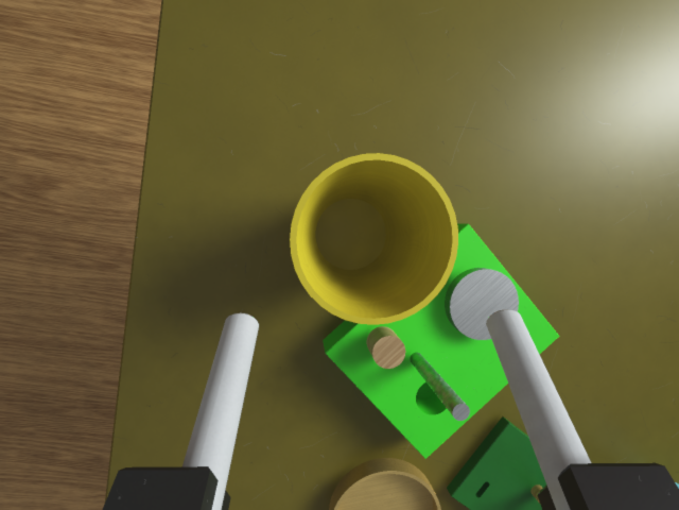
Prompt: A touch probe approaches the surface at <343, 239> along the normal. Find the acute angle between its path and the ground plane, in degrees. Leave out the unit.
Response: 90

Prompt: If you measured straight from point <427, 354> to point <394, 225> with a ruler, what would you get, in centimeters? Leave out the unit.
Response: 9

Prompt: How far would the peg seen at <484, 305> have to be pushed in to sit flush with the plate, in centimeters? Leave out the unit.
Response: 1

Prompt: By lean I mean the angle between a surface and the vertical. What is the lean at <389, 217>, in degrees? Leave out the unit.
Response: 8

